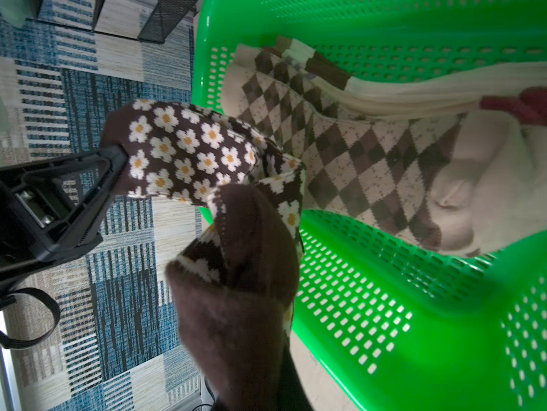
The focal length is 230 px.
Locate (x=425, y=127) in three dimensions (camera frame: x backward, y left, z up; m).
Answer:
(-0.149, -0.095, 0.045)

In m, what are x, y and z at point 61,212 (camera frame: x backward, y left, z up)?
(-0.163, 0.158, -0.005)

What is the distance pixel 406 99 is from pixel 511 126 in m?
0.081

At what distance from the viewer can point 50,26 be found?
396 millimetres

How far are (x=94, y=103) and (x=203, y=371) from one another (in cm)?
57.8

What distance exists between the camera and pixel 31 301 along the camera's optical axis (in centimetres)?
44.6

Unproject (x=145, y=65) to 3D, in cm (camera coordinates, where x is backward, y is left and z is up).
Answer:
(-50.2, 28.9, 29.3)

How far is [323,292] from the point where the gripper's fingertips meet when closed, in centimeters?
13.4

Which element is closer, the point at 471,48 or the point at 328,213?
the point at 471,48

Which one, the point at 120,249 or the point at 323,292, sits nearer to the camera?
the point at 323,292

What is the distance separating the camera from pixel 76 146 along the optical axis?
448 mm

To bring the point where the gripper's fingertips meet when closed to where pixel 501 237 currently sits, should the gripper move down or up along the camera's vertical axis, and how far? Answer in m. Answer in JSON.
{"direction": "up", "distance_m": 0.035}

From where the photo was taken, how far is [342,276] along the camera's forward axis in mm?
233

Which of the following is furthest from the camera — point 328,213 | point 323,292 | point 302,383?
point 328,213

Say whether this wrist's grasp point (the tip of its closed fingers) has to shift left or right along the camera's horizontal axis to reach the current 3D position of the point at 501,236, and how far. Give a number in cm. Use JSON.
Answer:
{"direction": "right", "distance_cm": 11.7}

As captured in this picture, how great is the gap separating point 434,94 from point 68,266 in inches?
26.26

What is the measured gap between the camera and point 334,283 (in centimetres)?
22.9

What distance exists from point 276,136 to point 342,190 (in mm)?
121

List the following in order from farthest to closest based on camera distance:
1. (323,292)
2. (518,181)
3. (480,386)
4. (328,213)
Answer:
(328,213) → (323,292) → (480,386) → (518,181)

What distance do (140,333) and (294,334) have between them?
0.486 meters

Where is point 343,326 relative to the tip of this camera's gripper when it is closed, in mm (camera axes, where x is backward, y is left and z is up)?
(-97, -61, -42)

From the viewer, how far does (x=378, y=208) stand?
17.4 centimetres

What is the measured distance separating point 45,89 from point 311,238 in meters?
0.543

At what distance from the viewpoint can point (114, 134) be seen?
7.12 inches

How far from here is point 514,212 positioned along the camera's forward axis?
115 mm

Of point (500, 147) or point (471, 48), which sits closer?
point (500, 147)

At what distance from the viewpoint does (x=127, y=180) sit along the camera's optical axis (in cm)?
18.2
